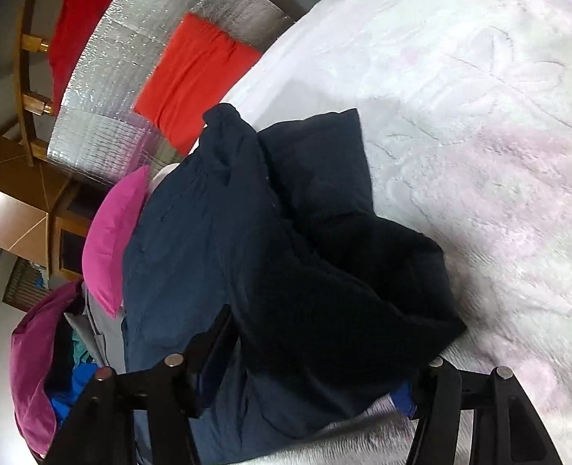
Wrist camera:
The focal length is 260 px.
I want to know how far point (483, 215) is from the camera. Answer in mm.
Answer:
approx. 102 mm
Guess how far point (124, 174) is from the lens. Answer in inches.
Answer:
approx. 36.5 in
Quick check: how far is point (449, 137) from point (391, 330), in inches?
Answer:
approx. 4.8 in
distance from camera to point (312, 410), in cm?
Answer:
approx. 8.0 cm
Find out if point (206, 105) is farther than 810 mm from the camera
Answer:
no
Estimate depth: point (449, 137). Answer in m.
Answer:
approx. 0.127 m
